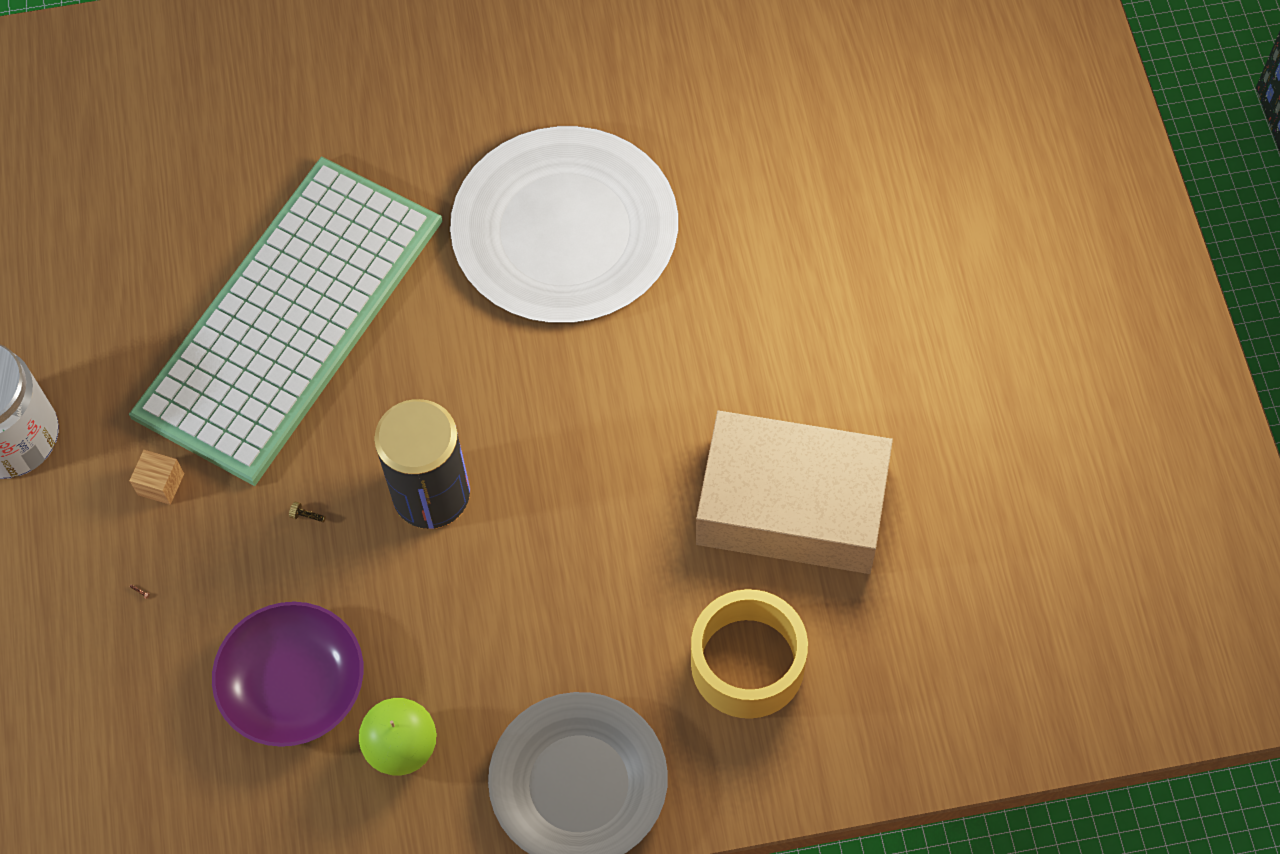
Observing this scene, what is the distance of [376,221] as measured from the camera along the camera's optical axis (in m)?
1.898

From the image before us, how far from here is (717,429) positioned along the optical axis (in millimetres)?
1755

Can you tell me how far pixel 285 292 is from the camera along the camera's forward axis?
186.5 centimetres

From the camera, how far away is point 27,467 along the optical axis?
5.903 ft

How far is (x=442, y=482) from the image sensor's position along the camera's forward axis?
67.18 inches

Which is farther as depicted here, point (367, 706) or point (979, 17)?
point (979, 17)

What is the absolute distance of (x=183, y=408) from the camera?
5.974 ft

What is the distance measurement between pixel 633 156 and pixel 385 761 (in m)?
0.608

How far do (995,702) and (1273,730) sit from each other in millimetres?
222

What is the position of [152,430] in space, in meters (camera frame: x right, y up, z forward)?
(-0.422, -0.003, 1.825)

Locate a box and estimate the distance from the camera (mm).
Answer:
(793, 492), 1729 mm

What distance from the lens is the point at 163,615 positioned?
1.754 metres

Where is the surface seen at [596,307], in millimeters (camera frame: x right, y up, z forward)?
(-38, 105, 1855)

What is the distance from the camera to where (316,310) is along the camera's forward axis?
1856 mm

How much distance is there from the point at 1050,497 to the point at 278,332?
682 millimetres

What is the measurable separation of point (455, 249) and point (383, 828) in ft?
1.713

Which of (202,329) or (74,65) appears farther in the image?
(74,65)

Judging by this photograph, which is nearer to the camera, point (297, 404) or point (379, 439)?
point (379, 439)
